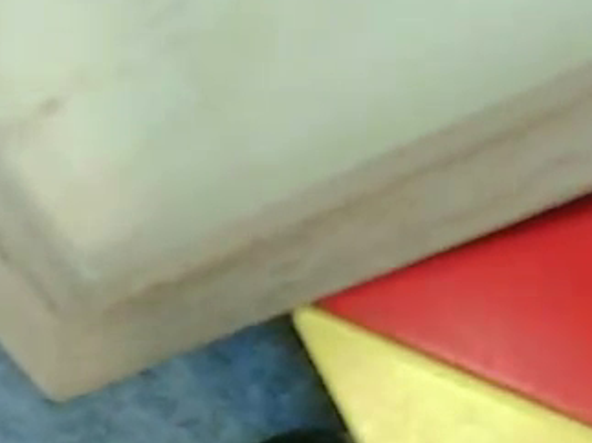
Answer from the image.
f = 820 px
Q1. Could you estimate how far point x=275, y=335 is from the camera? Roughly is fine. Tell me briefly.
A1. The z-distance from the camera to point x=275, y=335 is 4 inches.

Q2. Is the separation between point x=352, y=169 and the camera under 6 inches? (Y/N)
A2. Y

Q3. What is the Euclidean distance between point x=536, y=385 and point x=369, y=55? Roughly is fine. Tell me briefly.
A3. The straight-line distance between point x=536, y=385 and point x=369, y=55 is 2 inches.

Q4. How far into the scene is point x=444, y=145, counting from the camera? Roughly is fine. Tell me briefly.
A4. Seen from the camera, point x=444, y=145 lies at a depth of 4 inches.

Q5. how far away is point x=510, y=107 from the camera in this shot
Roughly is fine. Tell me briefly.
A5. The distance between the lens and point x=510, y=107 is 3 inches.

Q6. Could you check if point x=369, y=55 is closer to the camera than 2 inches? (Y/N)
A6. N

